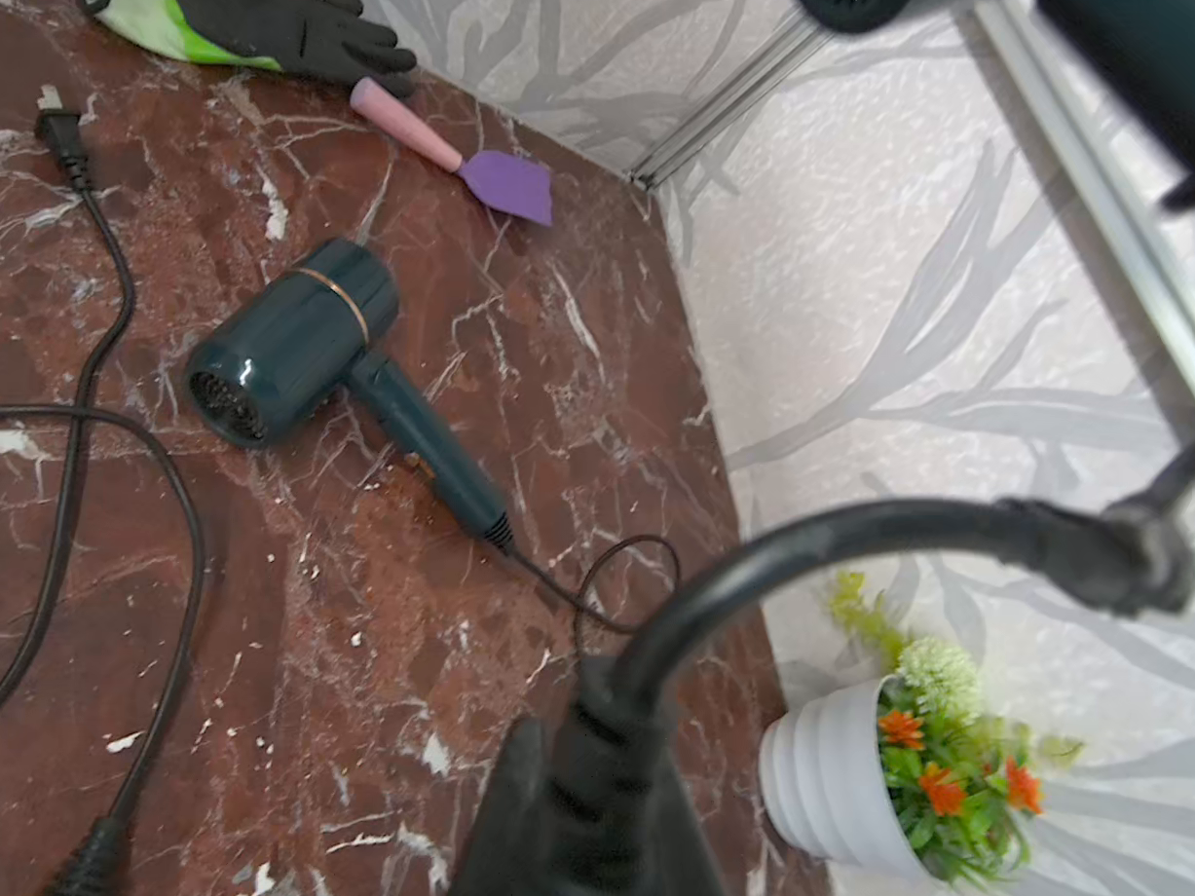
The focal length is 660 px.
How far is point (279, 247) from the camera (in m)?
0.443
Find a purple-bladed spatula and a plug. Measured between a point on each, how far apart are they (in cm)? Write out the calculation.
Purple-bladed spatula: at (505, 182), depth ≈ 61.2 cm
Plug: at (57, 126), depth ≈ 35.6 cm
Difference across the image ≈ 21.8 cm
Depth difference = 61.2 - 35.6 = 25.6 cm
Total distance = sqrt(difference across the image^2 + depth difference^2) = sqrt(21.8^2 + 25.6^2) = 33.6 cm
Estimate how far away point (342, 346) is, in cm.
38.1
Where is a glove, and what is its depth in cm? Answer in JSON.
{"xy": [201, 8], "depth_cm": 45.7}
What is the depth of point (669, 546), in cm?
58.6
